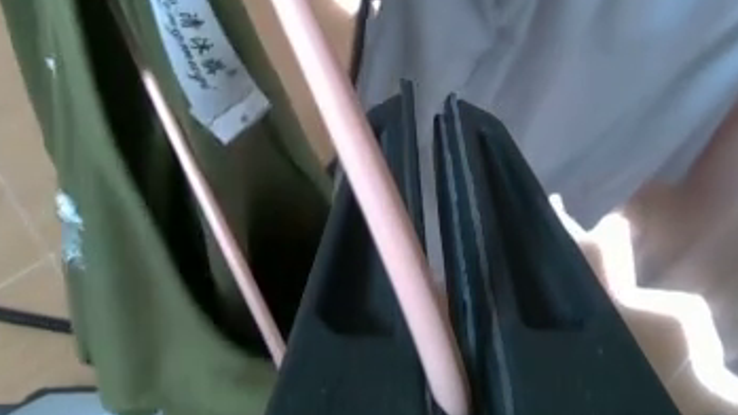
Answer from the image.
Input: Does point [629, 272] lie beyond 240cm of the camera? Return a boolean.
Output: false
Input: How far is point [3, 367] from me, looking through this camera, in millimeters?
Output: about 1088mm
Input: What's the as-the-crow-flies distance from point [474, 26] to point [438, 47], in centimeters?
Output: about 2.6cm
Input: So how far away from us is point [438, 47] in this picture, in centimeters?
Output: about 42.1cm
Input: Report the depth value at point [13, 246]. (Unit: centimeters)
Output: about 116.2cm
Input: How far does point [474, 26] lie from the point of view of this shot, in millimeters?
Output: about 408mm
